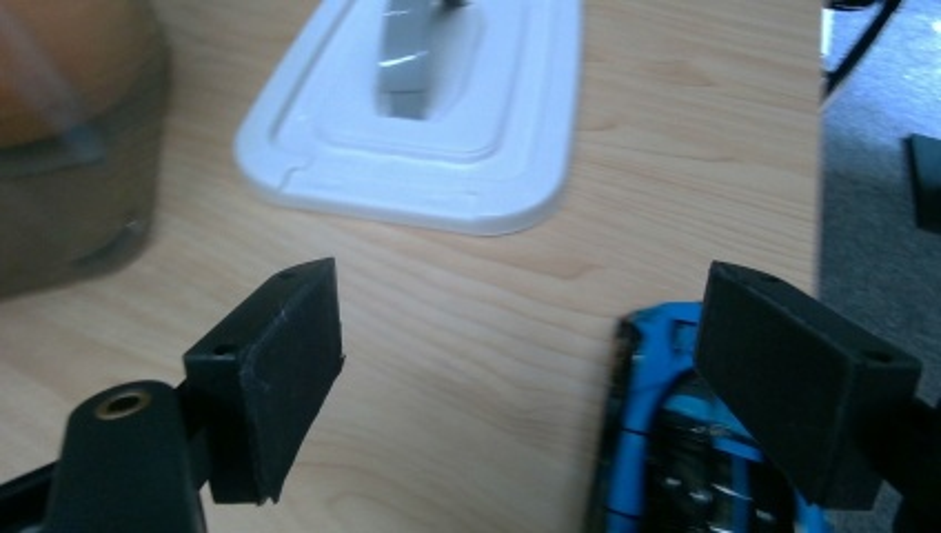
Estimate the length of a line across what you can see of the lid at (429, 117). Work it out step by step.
Real span ≈ 17.3 cm
Edges: (247, 117), (573, 117)
Apparent span = 573 − 247 = 326 px
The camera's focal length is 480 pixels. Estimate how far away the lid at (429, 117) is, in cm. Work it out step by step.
Depth = focal length × real span / apparent span = 480 × 17.3 / 326 = 25.5 cm
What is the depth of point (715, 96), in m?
0.282
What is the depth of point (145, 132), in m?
0.260
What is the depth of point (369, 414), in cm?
17.7
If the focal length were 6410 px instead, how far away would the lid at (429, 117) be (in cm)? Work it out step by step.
Depth = focal length × real span / apparent span = 6410 × 17.3 / 326 = 340.2 cm
